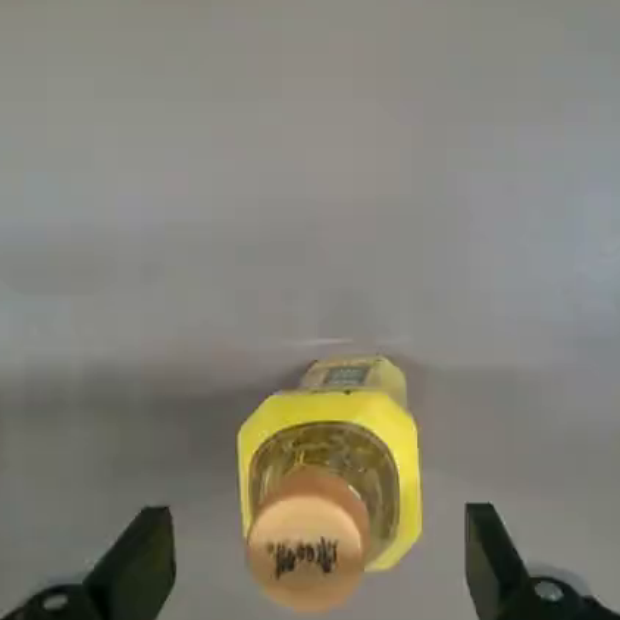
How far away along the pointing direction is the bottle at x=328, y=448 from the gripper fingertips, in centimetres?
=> 0.9 centimetres.
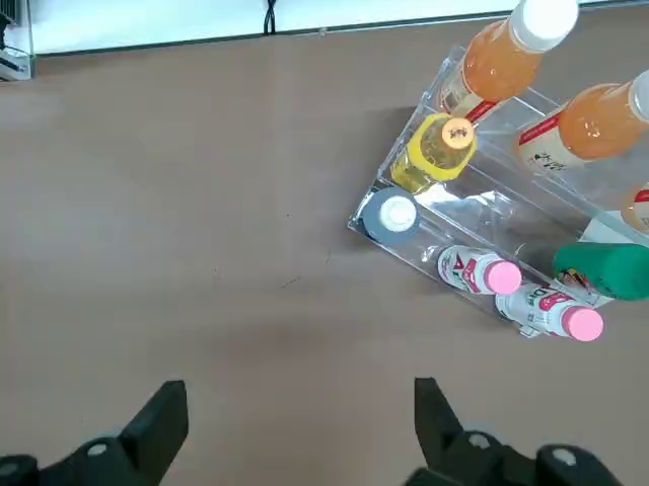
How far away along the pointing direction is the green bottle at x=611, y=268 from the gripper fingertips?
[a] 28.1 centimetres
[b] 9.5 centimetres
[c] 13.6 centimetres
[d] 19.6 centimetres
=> a
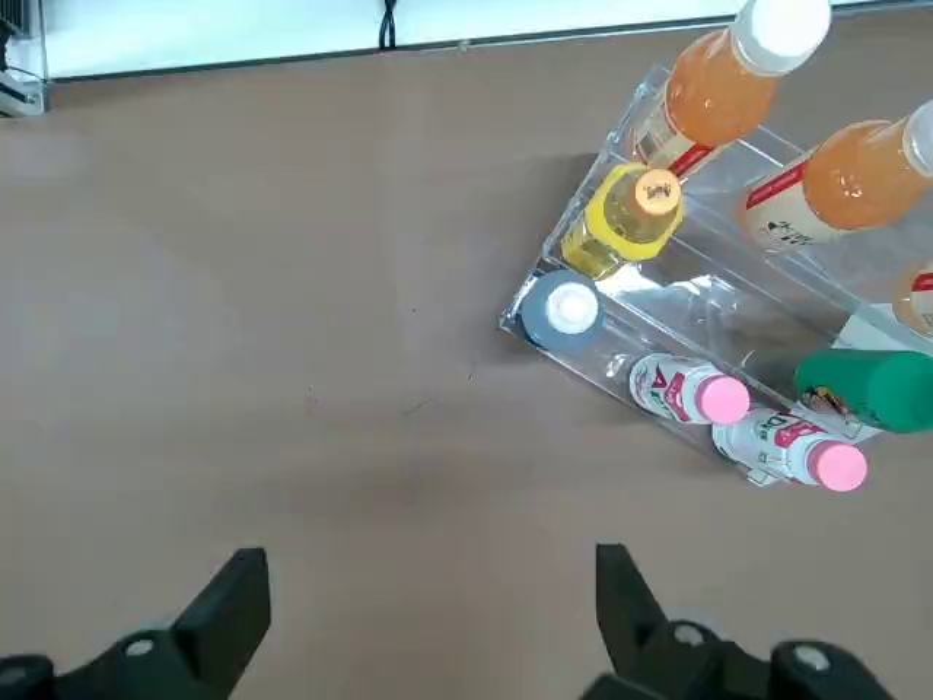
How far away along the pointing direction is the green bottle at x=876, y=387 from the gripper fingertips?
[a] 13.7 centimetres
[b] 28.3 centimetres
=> b
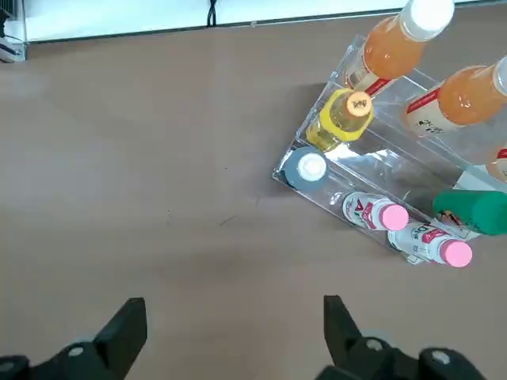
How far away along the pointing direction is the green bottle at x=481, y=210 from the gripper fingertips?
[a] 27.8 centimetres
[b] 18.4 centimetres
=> a
